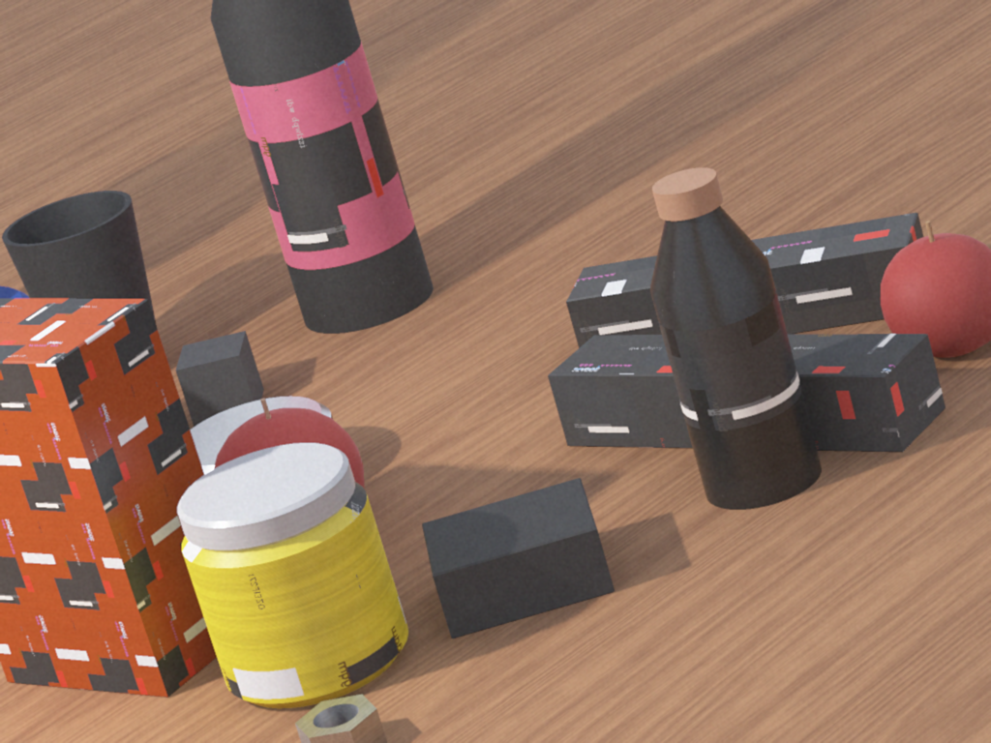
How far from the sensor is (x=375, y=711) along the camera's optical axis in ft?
5.132

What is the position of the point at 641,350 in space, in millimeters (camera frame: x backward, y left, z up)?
(-1796, -71, 10)

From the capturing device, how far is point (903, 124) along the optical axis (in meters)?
2.120

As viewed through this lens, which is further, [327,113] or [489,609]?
[327,113]

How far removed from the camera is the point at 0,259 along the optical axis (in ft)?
7.682

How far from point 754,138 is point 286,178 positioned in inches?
12.13

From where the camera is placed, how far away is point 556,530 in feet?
5.395

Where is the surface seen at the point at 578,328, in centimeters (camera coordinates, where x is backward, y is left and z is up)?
(-189.7, -4.3, 2.2)

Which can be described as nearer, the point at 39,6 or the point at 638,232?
the point at 638,232

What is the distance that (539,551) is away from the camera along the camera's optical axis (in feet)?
5.371

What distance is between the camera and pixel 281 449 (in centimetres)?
165.4

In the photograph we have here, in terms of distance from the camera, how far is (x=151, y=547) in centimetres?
166.0

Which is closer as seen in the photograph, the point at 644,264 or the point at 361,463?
the point at 361,463

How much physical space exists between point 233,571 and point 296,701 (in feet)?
0.222

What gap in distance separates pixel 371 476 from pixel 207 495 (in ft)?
0.758

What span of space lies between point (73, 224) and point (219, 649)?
0.505 m

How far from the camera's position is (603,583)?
1.646 m

